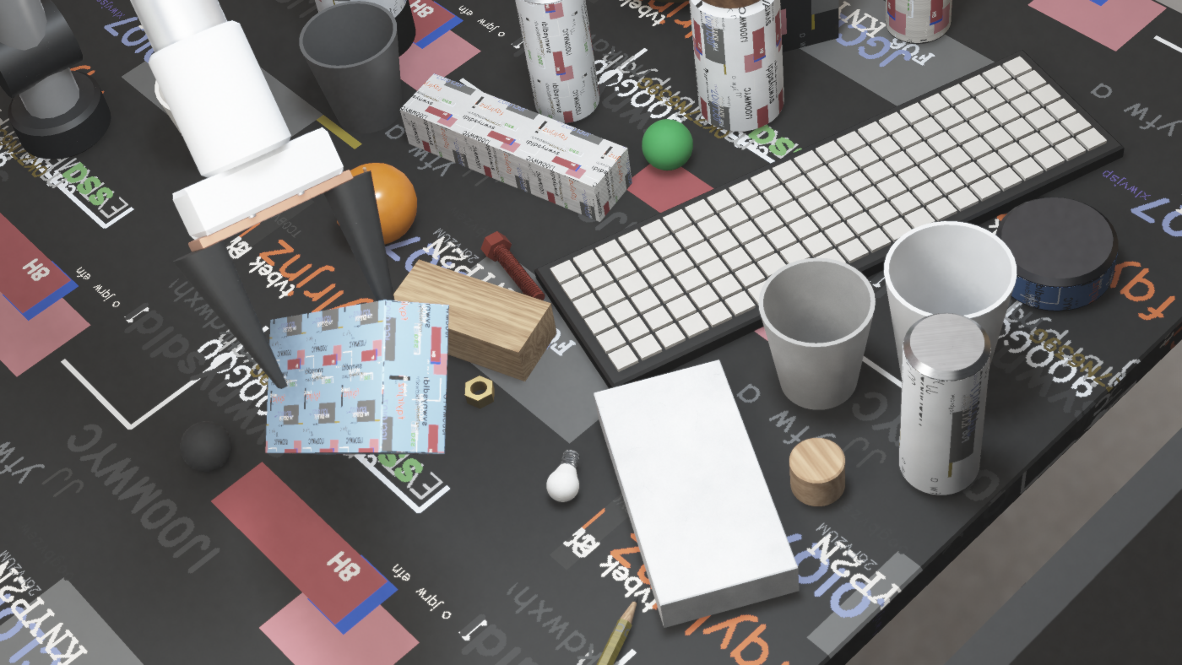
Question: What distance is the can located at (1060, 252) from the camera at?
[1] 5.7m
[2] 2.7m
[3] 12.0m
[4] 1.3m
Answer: 4

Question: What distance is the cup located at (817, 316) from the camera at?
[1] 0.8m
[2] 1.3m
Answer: 2

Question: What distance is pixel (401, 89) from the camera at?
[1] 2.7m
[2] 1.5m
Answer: 2

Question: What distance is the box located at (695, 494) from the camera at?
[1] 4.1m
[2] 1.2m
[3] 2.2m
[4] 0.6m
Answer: 2

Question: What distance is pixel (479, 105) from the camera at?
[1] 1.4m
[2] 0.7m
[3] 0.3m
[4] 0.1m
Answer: 1

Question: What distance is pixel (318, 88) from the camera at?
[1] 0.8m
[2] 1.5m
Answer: 2

